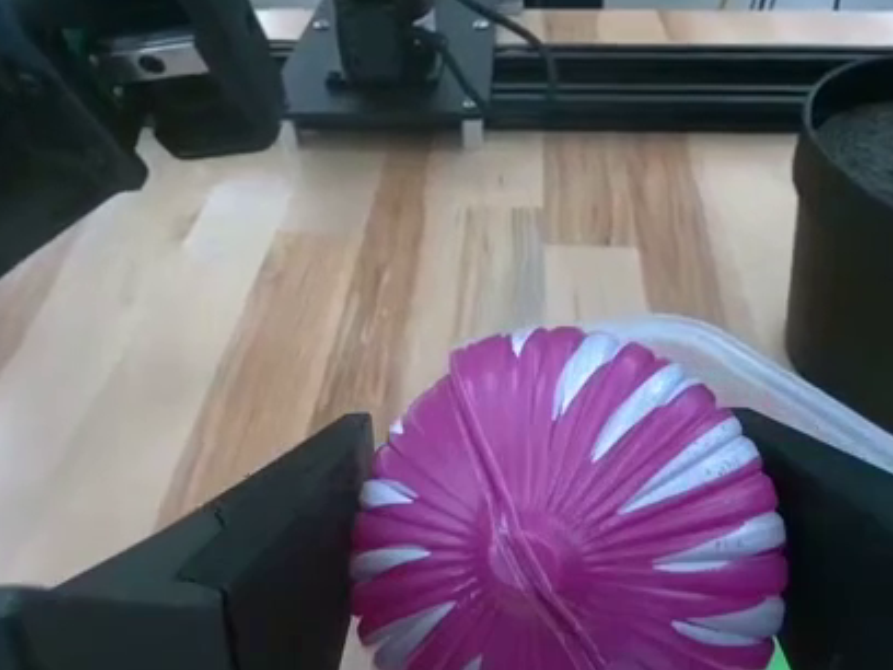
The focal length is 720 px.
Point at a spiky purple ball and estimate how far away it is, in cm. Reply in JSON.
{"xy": [567, 506], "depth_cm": 7.7}
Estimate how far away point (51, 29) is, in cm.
15.7
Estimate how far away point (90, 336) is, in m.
0.30
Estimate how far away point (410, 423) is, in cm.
8.8
